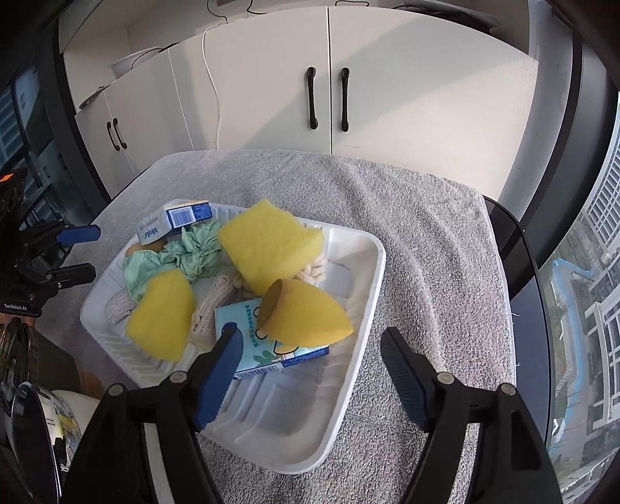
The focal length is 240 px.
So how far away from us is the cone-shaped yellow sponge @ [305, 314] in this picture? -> 12.6cm.
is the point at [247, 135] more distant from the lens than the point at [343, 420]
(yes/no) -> Yes.
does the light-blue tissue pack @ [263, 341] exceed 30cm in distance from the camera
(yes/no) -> No.
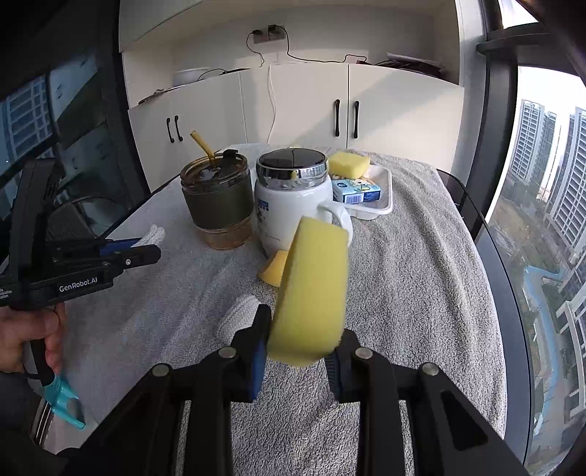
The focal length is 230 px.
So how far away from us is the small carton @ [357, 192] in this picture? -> 34.7cm.
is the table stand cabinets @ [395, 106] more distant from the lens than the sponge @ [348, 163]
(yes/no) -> Yes.
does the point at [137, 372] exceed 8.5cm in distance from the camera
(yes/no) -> Yes.
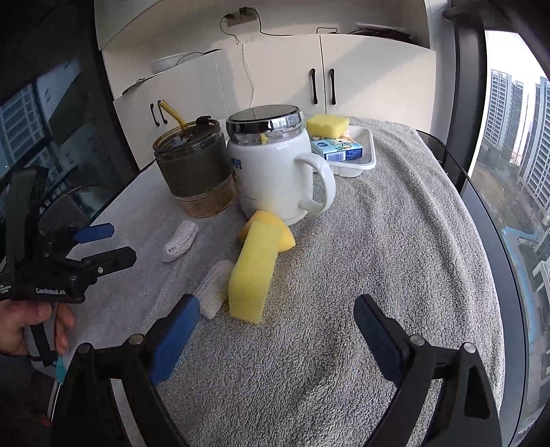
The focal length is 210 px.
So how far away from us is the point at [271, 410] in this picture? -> 11.2cm.
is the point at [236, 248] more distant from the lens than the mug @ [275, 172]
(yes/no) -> Yes.
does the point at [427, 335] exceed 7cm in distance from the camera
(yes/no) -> Yes.
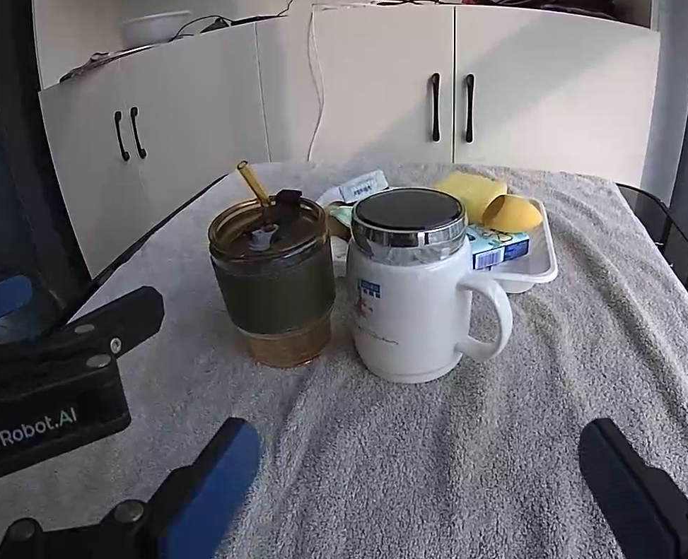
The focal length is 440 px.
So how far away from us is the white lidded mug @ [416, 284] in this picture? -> 26.0cm.
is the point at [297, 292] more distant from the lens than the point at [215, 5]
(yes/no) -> No.
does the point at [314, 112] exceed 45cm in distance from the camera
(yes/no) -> Yes.
